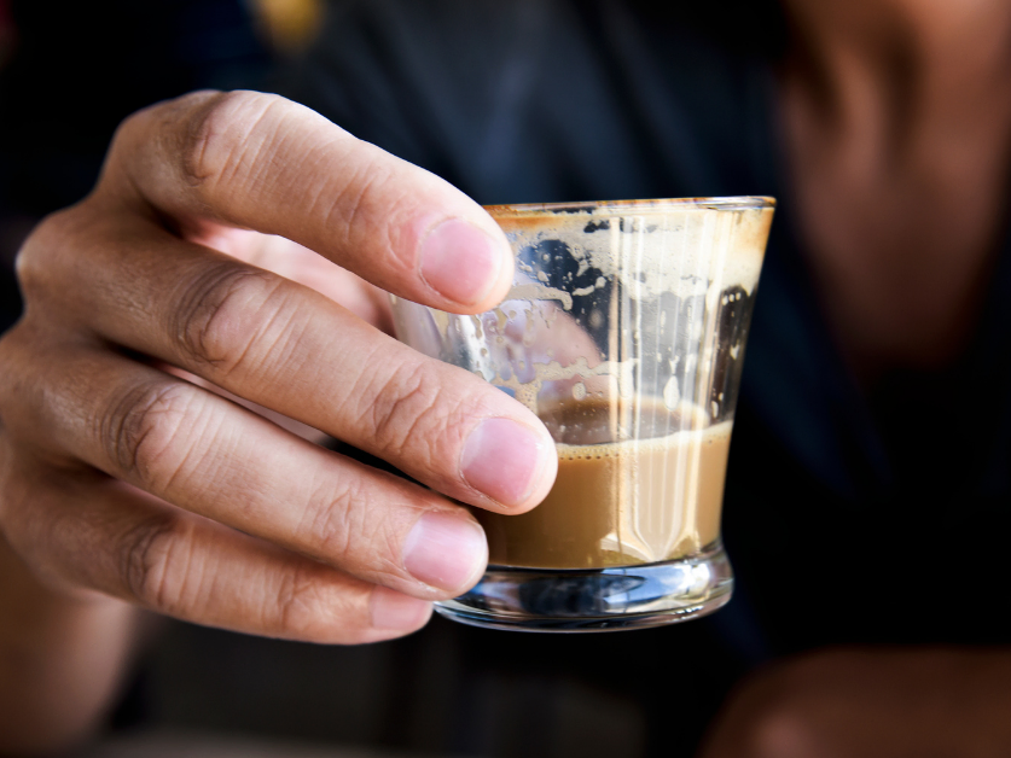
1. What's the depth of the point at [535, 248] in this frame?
0.220 m
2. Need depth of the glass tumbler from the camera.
0.229 m
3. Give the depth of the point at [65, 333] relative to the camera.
0.255 m
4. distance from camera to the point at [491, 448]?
0.219 m
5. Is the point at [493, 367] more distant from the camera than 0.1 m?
yes
